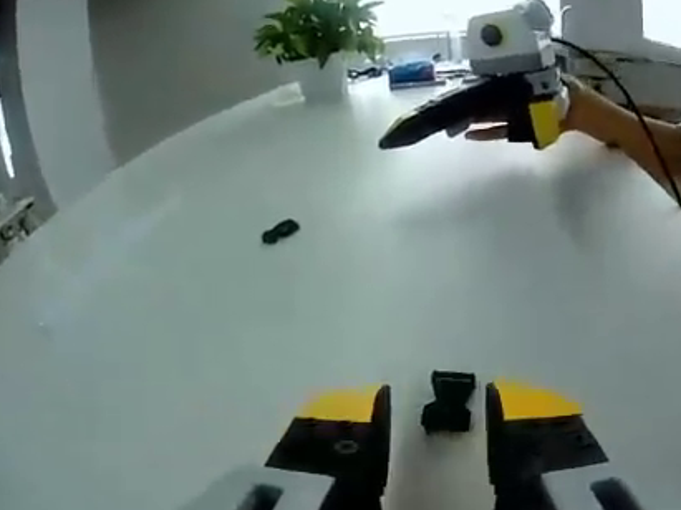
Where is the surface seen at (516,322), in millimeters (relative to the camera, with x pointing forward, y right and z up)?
(173, 94, -39)

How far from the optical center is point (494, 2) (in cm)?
158.4

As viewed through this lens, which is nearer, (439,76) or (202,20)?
(439,76)

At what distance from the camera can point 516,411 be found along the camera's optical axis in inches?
3.32

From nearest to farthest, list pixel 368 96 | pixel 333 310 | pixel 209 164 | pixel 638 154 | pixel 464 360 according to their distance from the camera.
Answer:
pixel 464 360 → pixel 333 310 → pixel 638 154 → pixel 209 164 → pixel 368 96

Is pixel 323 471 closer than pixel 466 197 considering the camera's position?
Yes

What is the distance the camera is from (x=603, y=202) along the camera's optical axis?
9.33 inches

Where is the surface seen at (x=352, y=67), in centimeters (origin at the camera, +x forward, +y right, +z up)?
(127.8, 1.5, 75.3)

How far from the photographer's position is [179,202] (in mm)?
463

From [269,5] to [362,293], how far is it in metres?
2.44

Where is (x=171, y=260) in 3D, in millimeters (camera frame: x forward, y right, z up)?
(327, -173, -9)

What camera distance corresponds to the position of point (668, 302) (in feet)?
0.46

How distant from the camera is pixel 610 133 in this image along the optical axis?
0.30m

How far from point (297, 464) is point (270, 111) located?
992 millimetres

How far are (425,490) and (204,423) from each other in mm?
119

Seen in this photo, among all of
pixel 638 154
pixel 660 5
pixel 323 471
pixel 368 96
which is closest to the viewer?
pixel 323 471

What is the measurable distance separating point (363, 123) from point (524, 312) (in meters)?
0.50

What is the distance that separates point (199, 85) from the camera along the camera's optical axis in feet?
6.86

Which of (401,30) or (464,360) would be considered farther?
(401,30)

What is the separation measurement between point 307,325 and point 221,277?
10.6cm

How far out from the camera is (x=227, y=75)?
2.09m

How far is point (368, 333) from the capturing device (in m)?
0.20

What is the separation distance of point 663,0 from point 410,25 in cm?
176.3
